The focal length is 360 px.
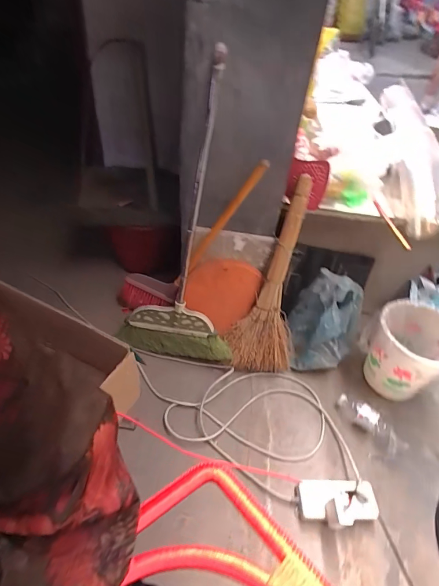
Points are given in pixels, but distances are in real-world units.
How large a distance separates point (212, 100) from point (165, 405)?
0.746m

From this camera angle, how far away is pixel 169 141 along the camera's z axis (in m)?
1.094

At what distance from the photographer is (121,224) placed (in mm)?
1125

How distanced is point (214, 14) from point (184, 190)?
36.4 centimetres

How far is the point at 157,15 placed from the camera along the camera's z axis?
815 mm

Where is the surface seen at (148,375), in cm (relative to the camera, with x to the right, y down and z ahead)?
(-19.9, 23.1, 99.5)

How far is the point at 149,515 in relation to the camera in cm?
36.5

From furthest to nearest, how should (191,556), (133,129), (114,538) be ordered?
(133,129) > (191,556) > (114,538)

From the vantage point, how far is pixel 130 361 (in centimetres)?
61.8

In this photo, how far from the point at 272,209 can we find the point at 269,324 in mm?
316

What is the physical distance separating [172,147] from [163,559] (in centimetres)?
105.4

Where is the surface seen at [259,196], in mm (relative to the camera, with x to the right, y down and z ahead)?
(106, -255, 939)

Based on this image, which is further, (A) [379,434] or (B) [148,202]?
(B) [148,202]

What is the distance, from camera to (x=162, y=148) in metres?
1.131

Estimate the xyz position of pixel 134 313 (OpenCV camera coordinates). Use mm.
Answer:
(-244, 59, 1025)

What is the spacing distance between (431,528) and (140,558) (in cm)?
82.0

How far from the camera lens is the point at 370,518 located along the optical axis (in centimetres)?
80.9

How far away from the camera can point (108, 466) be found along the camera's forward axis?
319 mm

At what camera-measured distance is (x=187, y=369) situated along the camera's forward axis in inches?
40.42

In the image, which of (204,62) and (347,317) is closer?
(204,62)

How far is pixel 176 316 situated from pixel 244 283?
21.3 cm

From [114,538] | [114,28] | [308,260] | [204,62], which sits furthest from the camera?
[308,260]

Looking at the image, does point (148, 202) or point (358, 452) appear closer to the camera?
point (358, 452)
